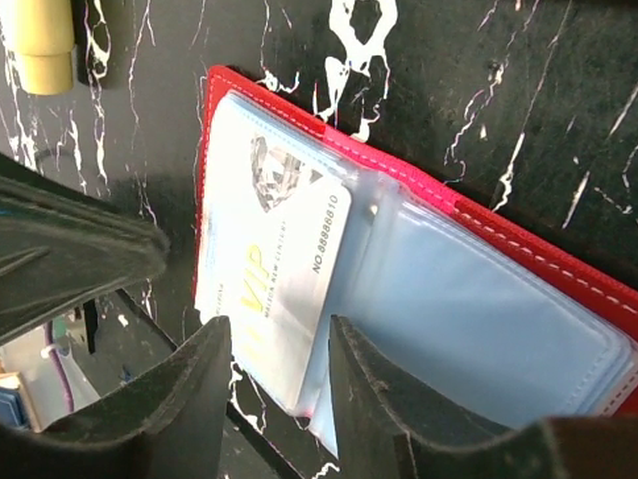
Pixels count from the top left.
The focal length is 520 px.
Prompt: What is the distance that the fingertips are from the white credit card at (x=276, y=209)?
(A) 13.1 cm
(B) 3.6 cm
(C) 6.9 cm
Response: (B) 3.6 cm

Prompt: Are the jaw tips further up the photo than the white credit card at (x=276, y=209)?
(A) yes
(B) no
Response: (B) no

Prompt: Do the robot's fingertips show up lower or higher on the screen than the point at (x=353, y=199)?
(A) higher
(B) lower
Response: (B) lower

